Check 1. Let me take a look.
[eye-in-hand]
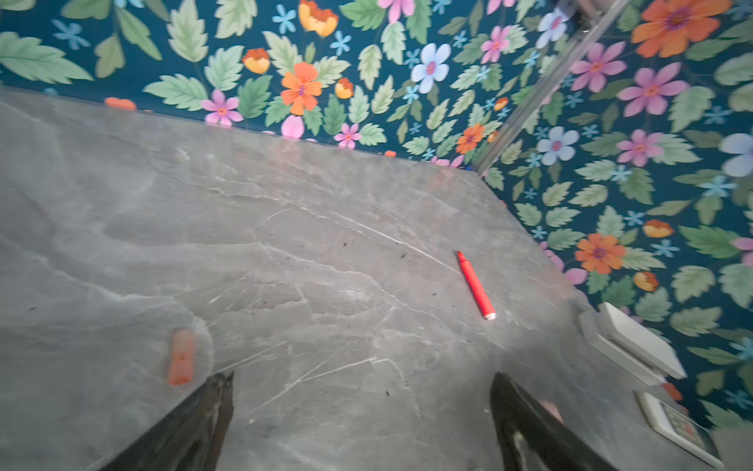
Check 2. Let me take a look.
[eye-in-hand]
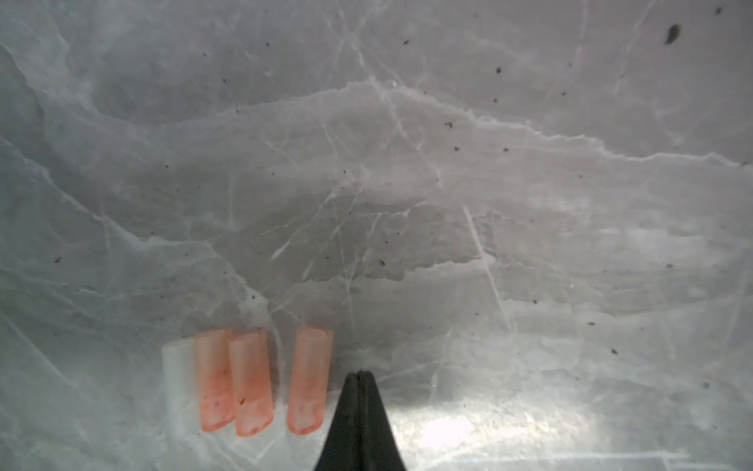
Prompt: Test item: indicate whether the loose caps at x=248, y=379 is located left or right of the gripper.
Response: Left, as far as I can tell.

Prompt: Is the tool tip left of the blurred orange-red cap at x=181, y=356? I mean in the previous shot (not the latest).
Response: Nope

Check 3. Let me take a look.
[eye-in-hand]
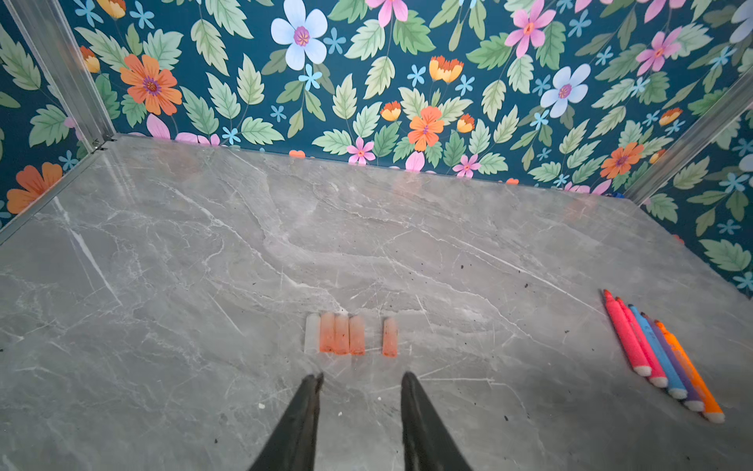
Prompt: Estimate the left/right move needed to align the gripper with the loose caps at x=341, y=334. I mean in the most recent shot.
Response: Around 1.8 cm to the left.

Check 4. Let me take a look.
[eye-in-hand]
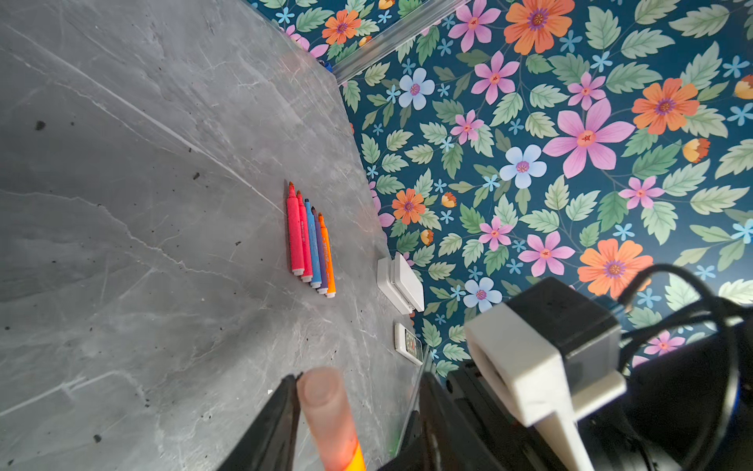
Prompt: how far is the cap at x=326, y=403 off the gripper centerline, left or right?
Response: 1.1 cm to the left, approximately.

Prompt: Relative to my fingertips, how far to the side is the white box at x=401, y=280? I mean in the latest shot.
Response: About 8.5 cm to the right, I think.

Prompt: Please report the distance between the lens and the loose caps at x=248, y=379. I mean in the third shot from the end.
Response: 11.1 cm.

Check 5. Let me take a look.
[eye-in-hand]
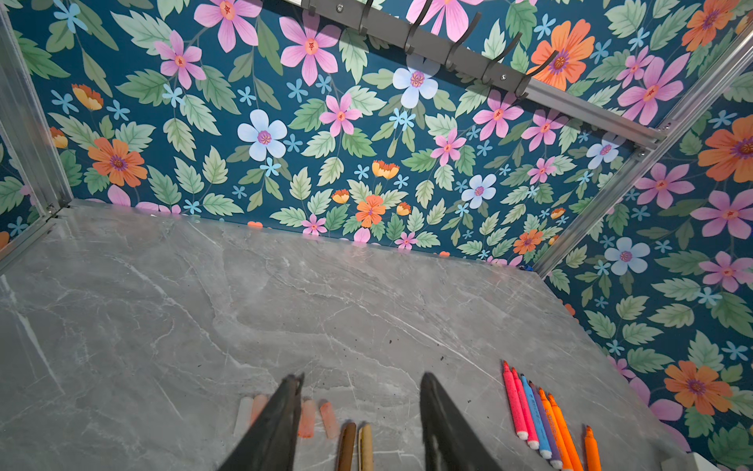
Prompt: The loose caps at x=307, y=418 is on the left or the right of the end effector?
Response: It's left for the loose caps at x=307, y=418.

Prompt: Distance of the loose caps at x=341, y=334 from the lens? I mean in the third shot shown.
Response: 27.5 cm from the camera.

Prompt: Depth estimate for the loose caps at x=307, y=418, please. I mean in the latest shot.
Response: It's about 33.4 cm away.

